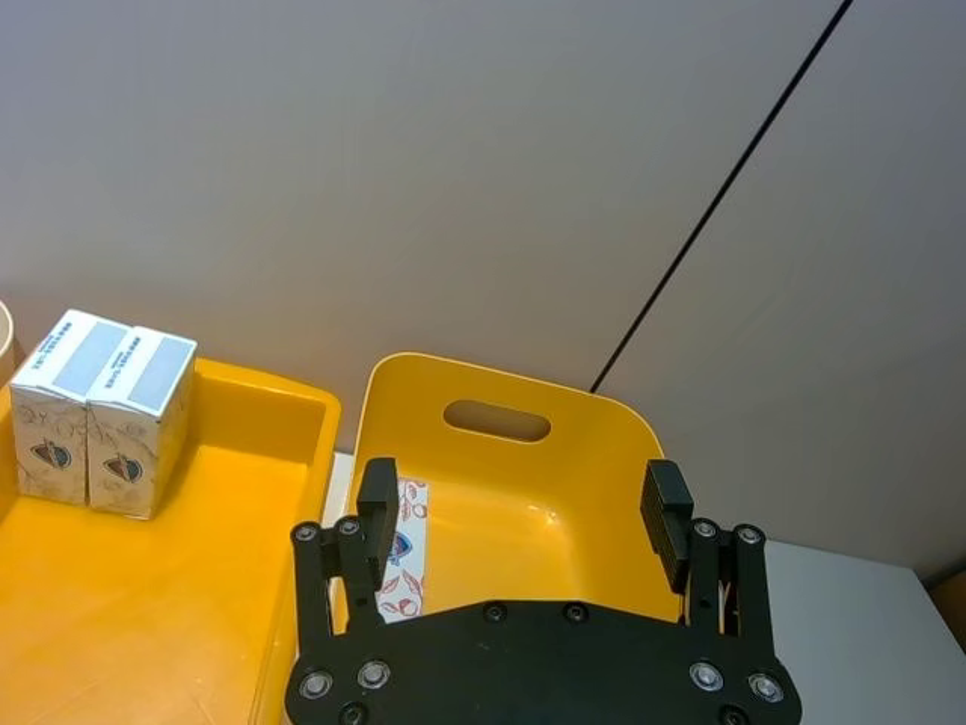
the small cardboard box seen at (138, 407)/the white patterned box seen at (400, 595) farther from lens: the white patterned box
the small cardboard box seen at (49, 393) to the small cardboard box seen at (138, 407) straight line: 4.1 centimeters
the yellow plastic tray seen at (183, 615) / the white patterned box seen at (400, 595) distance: 13.0 centimeters
